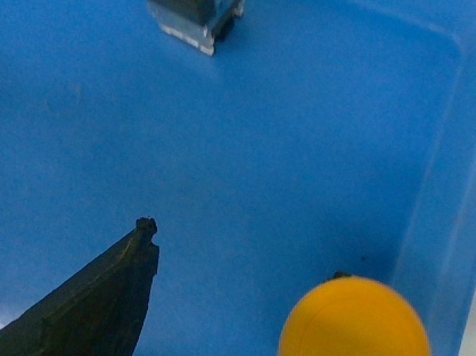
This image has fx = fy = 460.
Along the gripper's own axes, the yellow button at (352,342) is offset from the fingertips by 0.003m right, 0.031m down and 0.001m back.
